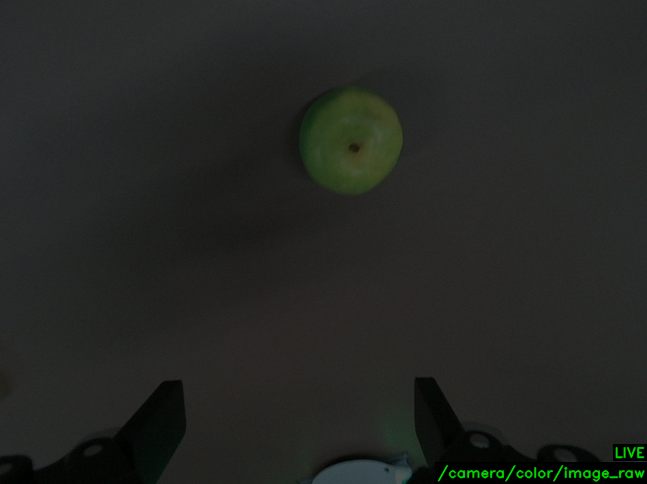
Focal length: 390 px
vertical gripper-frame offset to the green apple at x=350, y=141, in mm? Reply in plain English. You need 119 millimeters up.
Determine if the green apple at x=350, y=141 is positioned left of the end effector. No.
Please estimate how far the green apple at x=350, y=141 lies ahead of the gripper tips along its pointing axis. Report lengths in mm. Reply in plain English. Estimated 135 millimeters.
